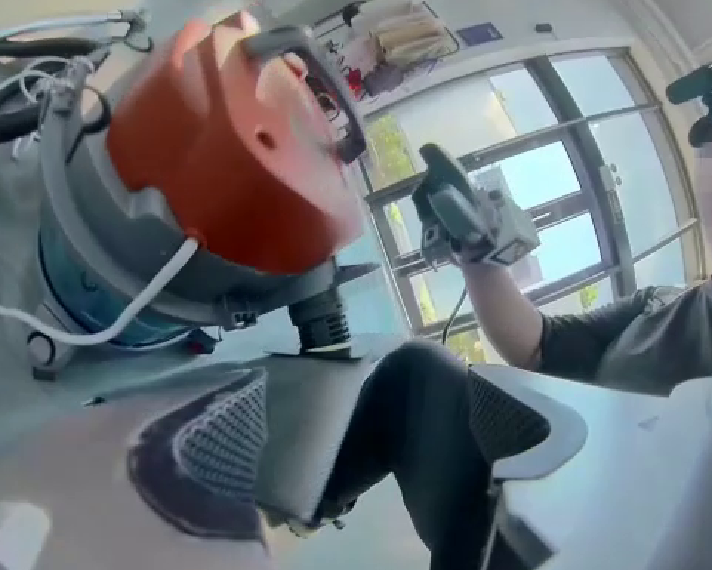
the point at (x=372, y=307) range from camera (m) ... 1.66
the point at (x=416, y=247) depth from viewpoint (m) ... 2.30
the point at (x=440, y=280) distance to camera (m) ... 2.31
